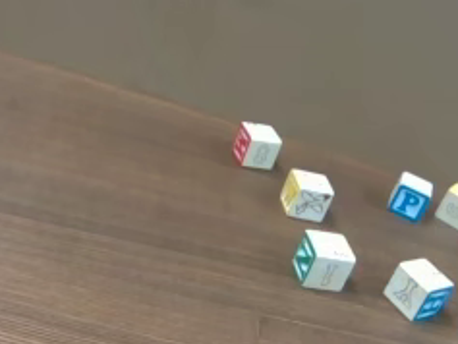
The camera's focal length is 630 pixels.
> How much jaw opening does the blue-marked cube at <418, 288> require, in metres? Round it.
0.04
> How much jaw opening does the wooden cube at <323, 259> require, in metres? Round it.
0.04
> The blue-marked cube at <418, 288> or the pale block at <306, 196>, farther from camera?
pale block
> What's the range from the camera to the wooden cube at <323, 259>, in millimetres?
420
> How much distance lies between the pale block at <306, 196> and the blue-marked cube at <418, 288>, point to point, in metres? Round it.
0.12
